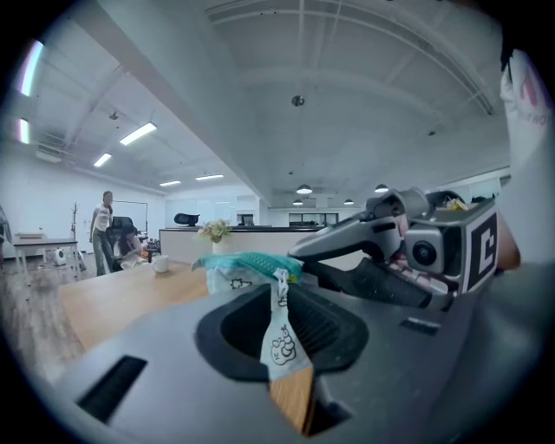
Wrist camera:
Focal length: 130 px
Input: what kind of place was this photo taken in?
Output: it's a big, bright indoor space like an office or workshop, with a white ceiling and a wood-look floor.
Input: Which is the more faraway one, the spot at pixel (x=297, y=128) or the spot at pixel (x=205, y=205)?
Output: Probably the spot at pixel (x=205, y=205).
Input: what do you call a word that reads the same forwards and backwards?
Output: it's called a palindrome, like 'level'.
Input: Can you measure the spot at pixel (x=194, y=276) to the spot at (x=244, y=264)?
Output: Looks like 0.70 metres.
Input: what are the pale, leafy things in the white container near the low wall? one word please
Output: flowers
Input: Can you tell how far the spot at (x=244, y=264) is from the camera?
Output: Approximately 0.12 metres.
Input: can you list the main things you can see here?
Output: there's a wooden table, a vase of flowers, a teal and white patterned item, a grey and black gripper device with a black and white marker, and a person standing in the background.
